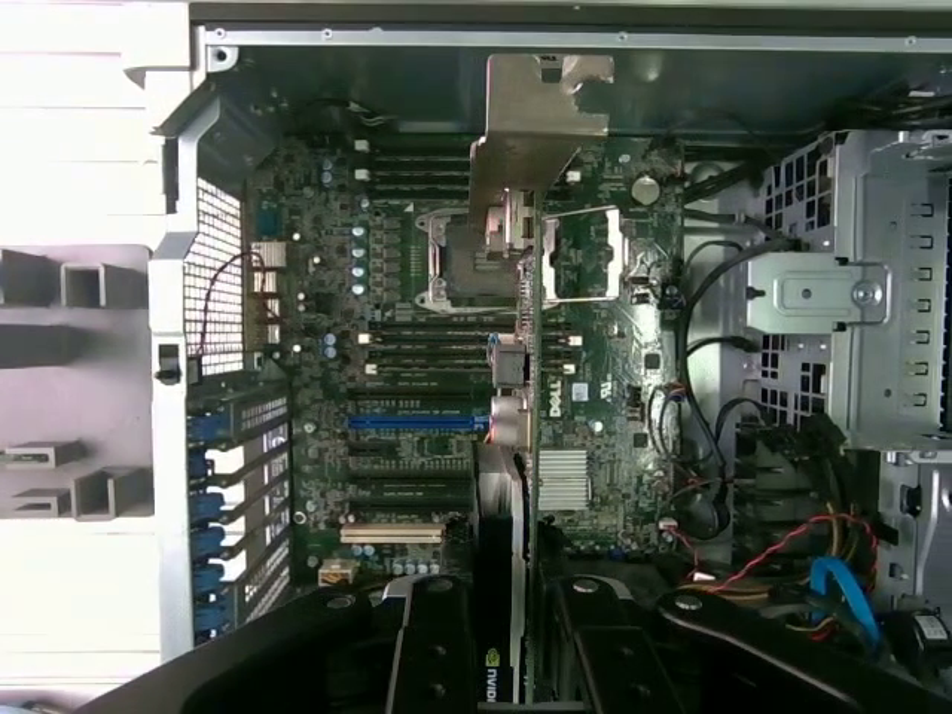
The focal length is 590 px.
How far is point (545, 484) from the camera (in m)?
0.428
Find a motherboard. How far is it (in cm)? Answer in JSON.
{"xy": [394, 301], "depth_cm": 42.3}
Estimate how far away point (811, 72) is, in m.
0.303
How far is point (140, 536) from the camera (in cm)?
45.0
